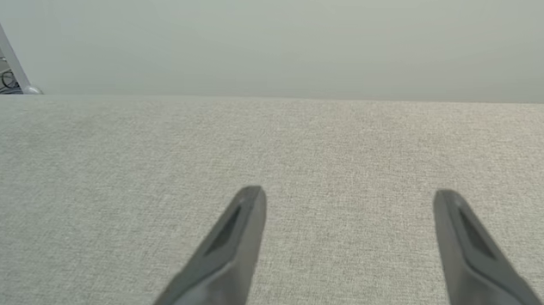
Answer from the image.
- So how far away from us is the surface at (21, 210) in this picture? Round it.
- 14 inches
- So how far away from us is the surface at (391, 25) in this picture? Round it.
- 24 inches
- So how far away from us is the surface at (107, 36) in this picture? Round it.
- 31 inches
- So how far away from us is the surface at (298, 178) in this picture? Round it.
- 14 inches
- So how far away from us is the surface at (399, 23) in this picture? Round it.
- 24 inches
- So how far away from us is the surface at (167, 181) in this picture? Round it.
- 14 inches
